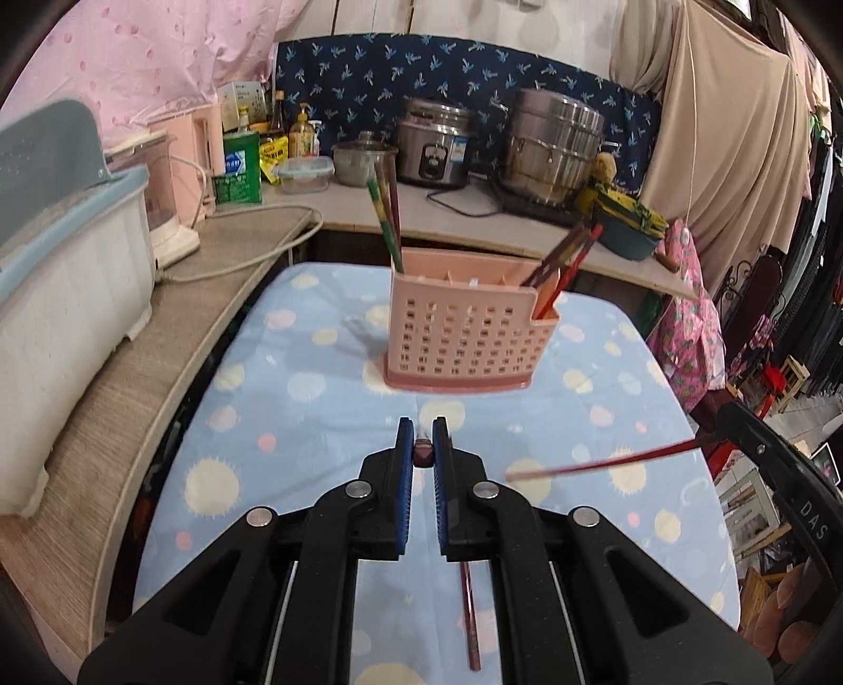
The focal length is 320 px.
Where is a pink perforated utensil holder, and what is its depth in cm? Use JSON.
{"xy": [461, 332], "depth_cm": 32.2}
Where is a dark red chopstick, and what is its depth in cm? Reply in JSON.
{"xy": [423, 453], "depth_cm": 11.8}
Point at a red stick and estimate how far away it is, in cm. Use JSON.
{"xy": [601, 464], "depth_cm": 30.6}
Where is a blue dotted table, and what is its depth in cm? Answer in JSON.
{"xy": [295, 401], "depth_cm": 33.8}
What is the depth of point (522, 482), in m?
0.297
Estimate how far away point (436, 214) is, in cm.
72.1
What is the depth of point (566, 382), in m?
0.411
